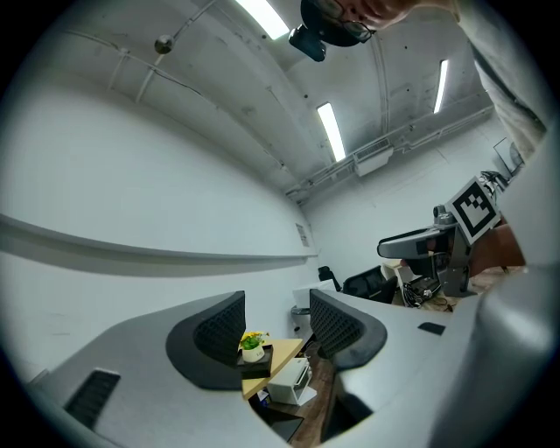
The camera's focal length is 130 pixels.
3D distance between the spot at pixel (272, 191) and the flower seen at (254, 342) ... 2.41 metres.
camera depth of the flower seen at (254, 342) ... 0.60 metres.
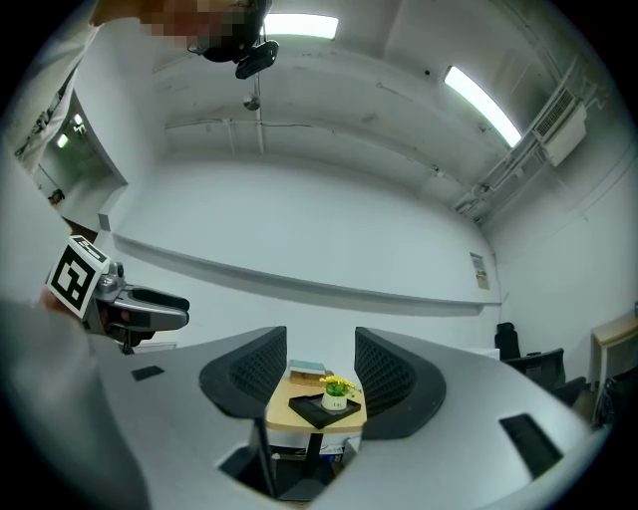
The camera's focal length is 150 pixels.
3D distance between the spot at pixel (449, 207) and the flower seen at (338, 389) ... 2.88 metres.
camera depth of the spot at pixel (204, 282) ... 1.13 metres.
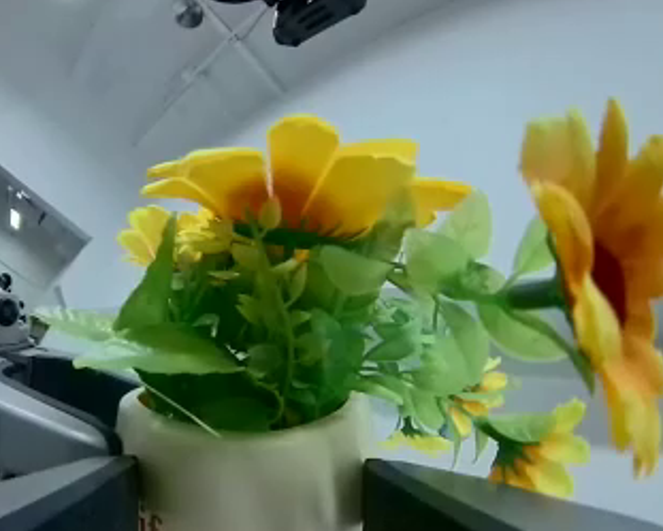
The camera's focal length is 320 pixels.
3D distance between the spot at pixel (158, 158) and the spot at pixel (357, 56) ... 1.96 metres.
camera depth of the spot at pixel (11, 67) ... 1.70 metres.
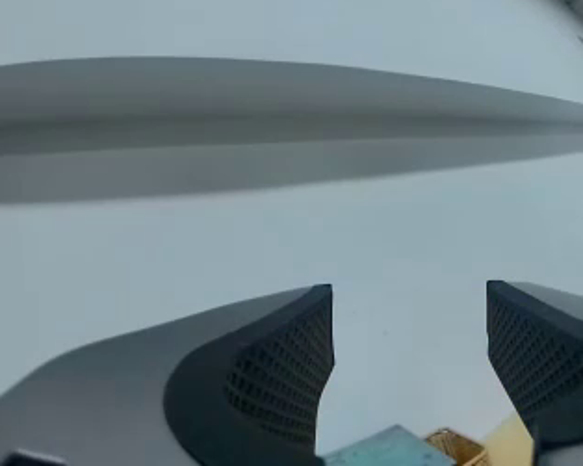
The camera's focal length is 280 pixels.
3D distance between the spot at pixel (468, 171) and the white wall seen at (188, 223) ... 0.63 metres.
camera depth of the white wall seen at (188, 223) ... 0.50 metres.
